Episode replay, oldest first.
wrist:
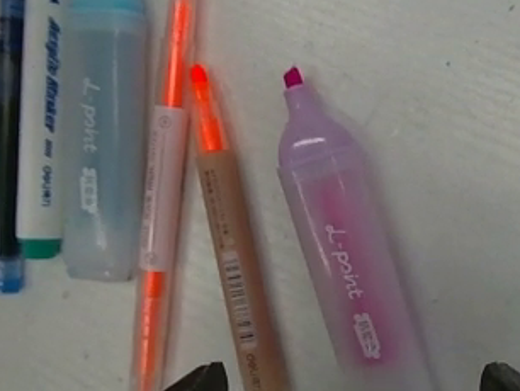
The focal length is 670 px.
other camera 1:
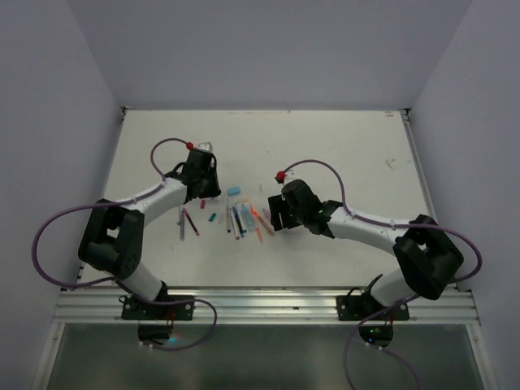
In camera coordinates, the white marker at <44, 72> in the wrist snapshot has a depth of 8 inches.
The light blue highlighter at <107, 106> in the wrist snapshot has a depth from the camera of 8 inches.
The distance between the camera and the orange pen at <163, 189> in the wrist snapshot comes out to 8 inches.
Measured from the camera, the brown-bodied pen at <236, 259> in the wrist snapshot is 8 inches away.
